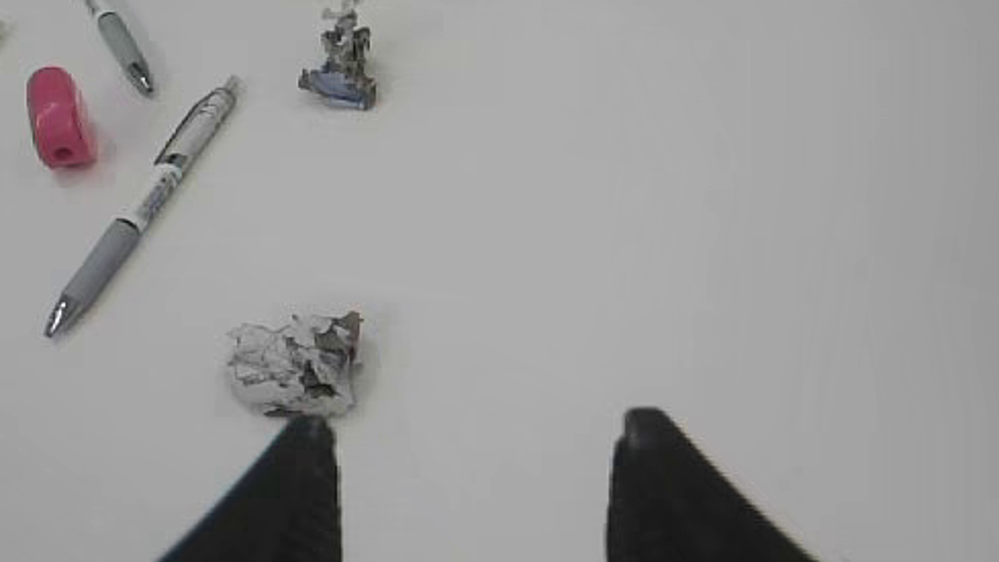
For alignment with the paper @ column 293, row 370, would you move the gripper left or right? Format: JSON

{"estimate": "left"}

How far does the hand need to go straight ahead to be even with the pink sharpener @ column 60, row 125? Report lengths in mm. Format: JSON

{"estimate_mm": 305}

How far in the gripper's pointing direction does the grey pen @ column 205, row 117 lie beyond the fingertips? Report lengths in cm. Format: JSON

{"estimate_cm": 33.5}

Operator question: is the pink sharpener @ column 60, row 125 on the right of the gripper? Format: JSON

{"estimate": false}

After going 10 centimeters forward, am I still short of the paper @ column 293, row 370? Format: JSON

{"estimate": true}

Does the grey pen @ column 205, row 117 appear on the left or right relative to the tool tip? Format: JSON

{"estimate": "left"}

